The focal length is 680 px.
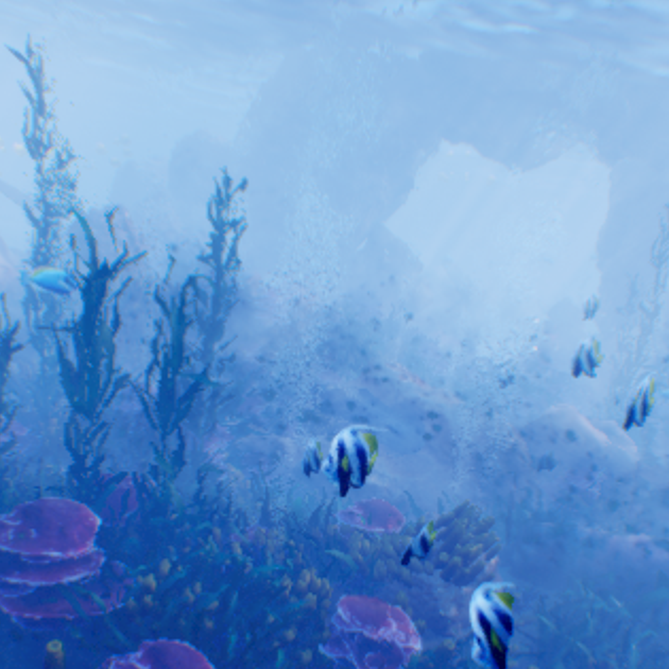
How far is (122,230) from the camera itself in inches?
835

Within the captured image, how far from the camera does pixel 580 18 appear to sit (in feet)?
76.7

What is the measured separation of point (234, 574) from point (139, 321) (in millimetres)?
13184

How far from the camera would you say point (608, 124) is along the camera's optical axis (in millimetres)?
30810

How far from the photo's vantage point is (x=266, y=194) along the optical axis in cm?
3746

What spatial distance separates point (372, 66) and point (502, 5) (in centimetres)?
1102

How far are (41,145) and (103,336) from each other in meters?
6.17

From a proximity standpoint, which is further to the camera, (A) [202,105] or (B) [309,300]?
(A) [202,105]

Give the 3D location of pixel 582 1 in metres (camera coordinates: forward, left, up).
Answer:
(21.89, -7.35, 9.46)

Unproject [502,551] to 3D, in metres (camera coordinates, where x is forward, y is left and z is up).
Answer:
(12.66, -3.30, -4.28)

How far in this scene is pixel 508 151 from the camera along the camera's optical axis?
36189 millimetres

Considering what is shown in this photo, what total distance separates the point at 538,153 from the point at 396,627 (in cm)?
3202

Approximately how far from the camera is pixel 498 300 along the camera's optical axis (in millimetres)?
51556

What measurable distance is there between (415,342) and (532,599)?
1607cm

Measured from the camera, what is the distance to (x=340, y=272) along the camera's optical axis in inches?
1424

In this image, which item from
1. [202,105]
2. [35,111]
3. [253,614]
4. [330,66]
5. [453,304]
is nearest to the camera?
[253,614]

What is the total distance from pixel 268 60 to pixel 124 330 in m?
25.9

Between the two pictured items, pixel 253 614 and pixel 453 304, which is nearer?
pixel 253 614

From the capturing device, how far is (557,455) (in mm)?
17338

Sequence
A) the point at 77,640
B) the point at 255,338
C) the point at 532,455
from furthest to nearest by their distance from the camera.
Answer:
1. the point at 255,338
2. the point at 532,455
3. the point at 77,640

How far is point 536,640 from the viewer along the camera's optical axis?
9505mm

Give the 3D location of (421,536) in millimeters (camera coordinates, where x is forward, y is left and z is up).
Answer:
(5204, -700, -1628)

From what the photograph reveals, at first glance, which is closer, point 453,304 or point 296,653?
point 296,653
